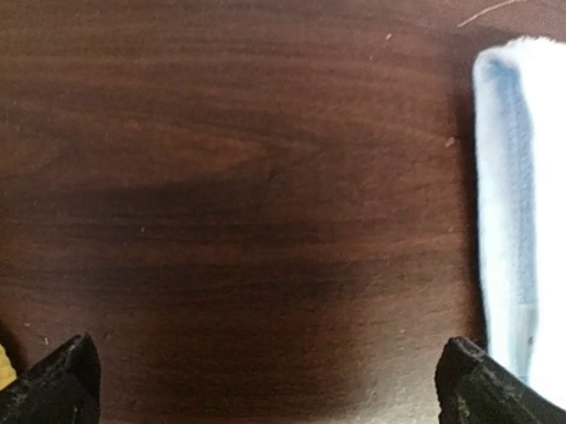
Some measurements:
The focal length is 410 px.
Is the towel at x=534, y=257 less than 26 centimeters from where the fingers end? Reply YES or NO.
=> YES
